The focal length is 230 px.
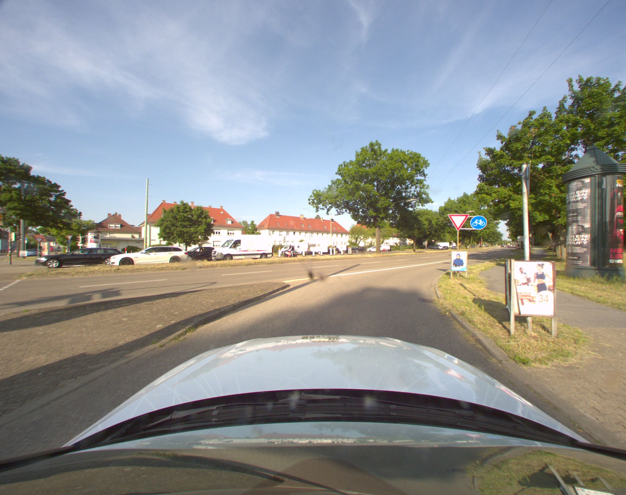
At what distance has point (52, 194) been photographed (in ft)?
123

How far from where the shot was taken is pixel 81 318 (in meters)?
4.73

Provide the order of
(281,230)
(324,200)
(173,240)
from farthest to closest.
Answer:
(281,230), (173,240), (324,200)

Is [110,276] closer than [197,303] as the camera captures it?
No

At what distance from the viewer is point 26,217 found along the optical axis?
106 feet

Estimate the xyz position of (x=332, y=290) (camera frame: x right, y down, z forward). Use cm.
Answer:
(54, 154, 829)

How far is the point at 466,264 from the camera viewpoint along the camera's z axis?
2062cm

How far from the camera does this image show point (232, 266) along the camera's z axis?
53.0 feet

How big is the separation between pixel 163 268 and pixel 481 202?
73.0 ft

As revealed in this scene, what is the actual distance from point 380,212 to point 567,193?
64.8ft

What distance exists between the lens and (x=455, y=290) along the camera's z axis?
26.0 ft

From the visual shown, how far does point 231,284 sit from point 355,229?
203 feet

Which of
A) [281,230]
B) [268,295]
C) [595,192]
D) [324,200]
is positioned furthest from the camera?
[281,230]

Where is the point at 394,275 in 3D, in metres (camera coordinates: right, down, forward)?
(4.11, 1.57, 12.53)

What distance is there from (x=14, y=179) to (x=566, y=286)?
5642cm

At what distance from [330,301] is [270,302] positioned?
1670 mm

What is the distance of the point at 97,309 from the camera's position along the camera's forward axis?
5310 millimetres

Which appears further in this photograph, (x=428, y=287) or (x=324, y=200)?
(x=324, y=200)

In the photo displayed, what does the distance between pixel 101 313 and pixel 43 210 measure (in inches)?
1815

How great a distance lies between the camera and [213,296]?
6606 millimetres

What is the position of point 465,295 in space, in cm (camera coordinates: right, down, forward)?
(445, 146, 701)

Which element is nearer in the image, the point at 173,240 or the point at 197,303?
the point at 197,303

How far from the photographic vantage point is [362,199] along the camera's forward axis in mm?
27957
